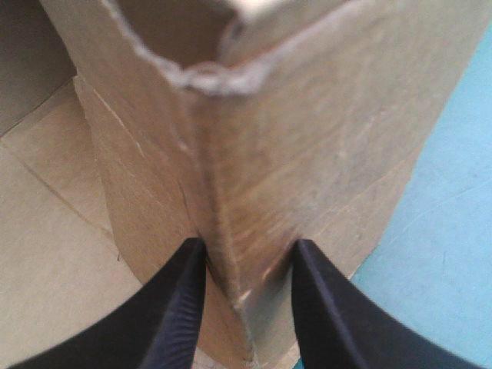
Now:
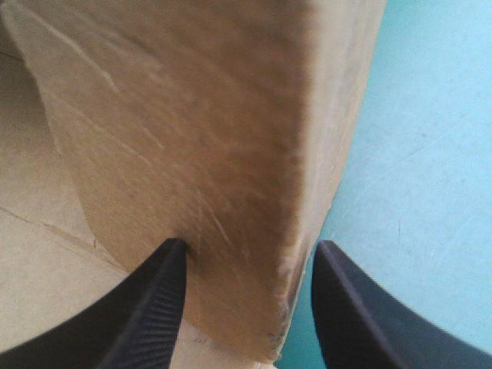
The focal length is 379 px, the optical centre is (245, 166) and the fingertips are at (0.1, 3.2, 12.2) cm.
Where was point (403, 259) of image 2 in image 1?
[445, 289]
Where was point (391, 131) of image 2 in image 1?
[444, 169]
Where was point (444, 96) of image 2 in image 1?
out of view
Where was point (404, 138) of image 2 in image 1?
[456, 177]
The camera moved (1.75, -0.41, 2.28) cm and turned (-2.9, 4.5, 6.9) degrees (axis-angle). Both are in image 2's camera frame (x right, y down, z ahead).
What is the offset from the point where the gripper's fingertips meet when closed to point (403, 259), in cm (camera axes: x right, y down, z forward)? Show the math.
Same point in image 1: (445, 289)
Lens distortion: small
Without the rotation = (445, 289) rotated by (2.9, -4.5, -6.9) degrees = (417, 242)
Disparity in y = 242 - 259 = -17 px
Pixels from centre = 242 - 166 = 76 px
Depth = (focal length * move down - pixels from centre * move ahead) / disparity = (379 * (-0.41) - 76 * 2.28) / (-17) = (-155.39 - 173.28) / (-17) = -328.67 / (-17) = 19.3 cm
Right of the camera = (x - centre x) * depth / focal length = (403 - 245) * 19.3 / 379 = 8.0 cm
Down from the camera = (y - centre y) * depth / focal length = (259 - 166) * 19.3 / 379 = 4.7 cm
Offset = (right, down, depth) - fingertips = (8.0, 4.7, 19.3) - (0.1, 3.2, 12.2) = (7.9, 1.5, 7.1) cm
Is that point where the fingertips would close? no
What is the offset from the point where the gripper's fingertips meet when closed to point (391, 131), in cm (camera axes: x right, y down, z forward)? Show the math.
Same point in image 1: (444, 169)
Lens distortion: small, but there's too little parallax to triangulate reliably
Estimated depth ≈ 21.7 cm
Right of the camera = (x - centre x) * depth / focal length = (391 - 245) * 21.7 / 379 = 8.4 cm
Down from the camera = (y - centre y) * depth / focal length = (131 - 166) * 21.7 / 379 = -2.0 cm
Offset = (right, down, depth) - fingertips = (8.4, -2.0, 21.7) - (0.1, 3.2, 12.2) = (8.3, -5.2, 9.5) cm
Is that point where the fingertips would close? no
